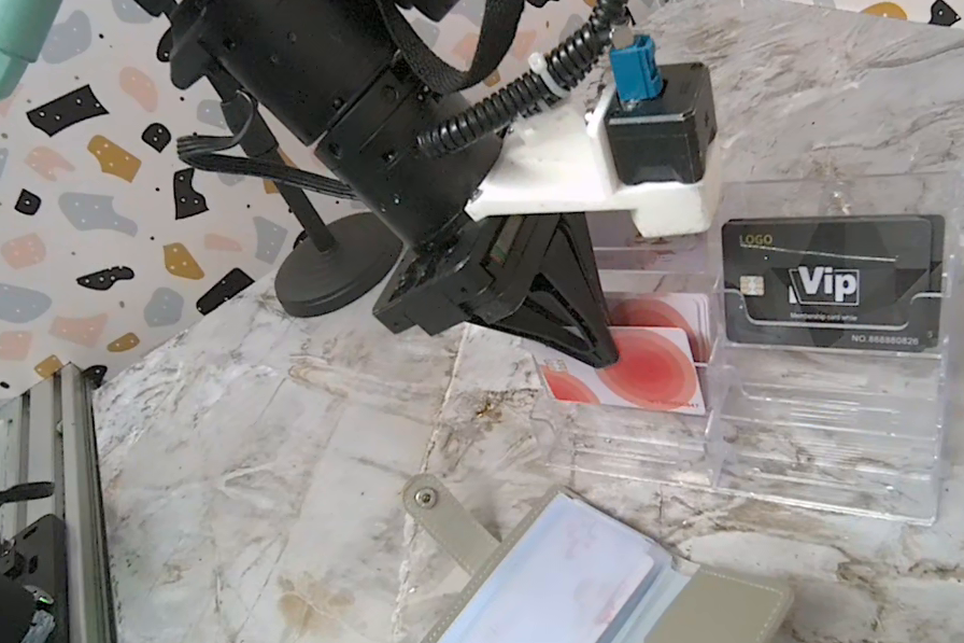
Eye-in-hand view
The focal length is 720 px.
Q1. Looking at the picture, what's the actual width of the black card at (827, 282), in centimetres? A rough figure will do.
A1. around 5 centimetres

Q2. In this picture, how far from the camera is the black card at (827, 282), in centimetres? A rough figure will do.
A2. around 32 centimetres

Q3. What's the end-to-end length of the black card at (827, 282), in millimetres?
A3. around 90 millimetres

